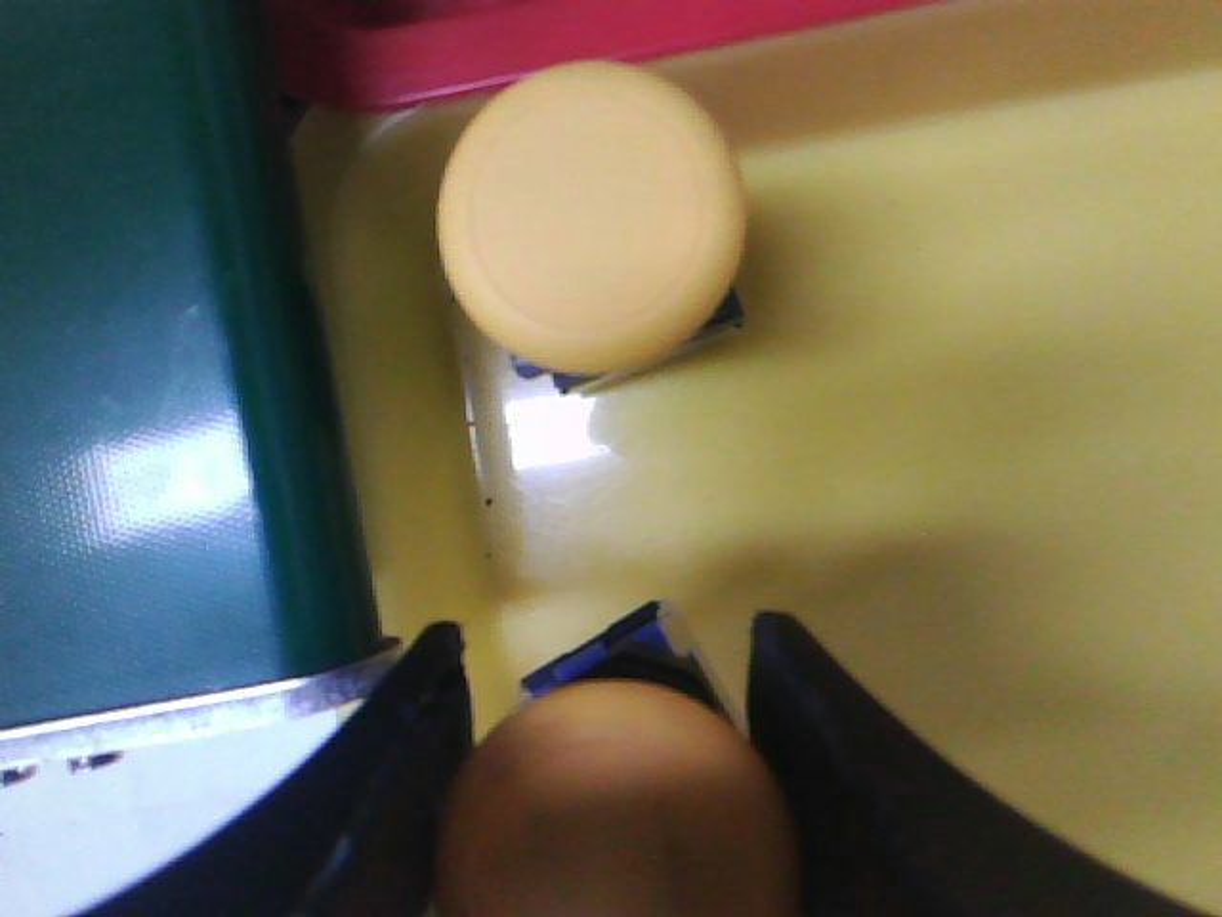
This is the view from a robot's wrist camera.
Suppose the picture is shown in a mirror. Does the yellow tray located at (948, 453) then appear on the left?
yes
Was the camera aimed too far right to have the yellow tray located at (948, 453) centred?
no
